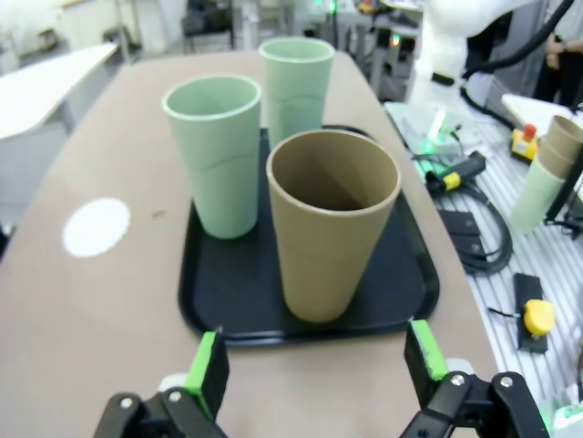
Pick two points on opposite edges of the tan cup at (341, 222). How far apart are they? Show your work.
Physical size ≈ 7.3 cm
Endpoints: (276, 232), (388, 216)
Apparent size = √((388 − 276)² + (232 − 216)²) = 113 px
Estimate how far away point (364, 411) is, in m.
0.25
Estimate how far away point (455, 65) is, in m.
0.62
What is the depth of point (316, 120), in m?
0.40
